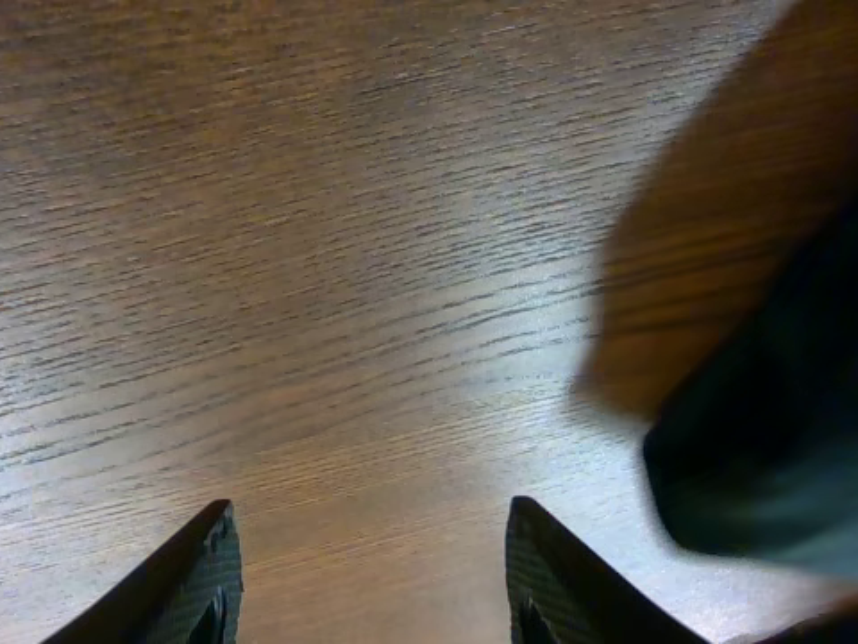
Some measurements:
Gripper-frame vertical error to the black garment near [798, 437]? 2.0 cm down
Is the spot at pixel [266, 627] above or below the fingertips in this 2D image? Below
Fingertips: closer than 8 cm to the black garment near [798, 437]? No
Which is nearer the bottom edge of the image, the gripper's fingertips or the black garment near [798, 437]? The gripper's fingertips
